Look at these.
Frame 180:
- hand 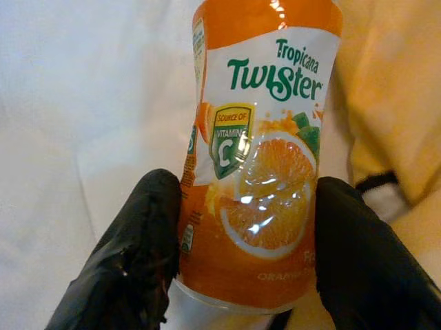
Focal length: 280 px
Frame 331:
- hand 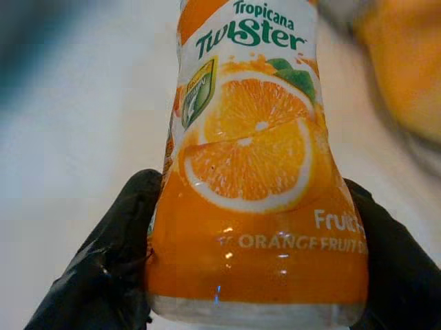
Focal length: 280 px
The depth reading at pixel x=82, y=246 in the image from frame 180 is 11.9 centimetres.
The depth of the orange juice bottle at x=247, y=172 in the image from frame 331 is 6.2 centimetres.
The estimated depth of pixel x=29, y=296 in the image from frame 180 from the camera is 11.6 centimetres.
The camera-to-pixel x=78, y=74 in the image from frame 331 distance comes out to 21.8 centimetres.
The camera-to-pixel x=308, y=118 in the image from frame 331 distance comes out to 7.0 centimetres.
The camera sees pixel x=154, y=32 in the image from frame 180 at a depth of 13.9 centimetres.
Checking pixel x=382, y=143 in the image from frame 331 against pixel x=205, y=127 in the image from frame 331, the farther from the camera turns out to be pixel x=382, y=143 in the image from frame 331.
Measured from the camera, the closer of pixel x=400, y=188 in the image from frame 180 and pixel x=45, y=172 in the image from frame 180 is pixel x=400, y=188 in the image from frame 180.
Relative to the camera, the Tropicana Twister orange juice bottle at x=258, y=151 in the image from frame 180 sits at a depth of 7.6 centimetres.
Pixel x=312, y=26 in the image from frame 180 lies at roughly 8.0 centimetres from the camera.
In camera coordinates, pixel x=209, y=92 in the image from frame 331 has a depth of 7.3 centimetres.
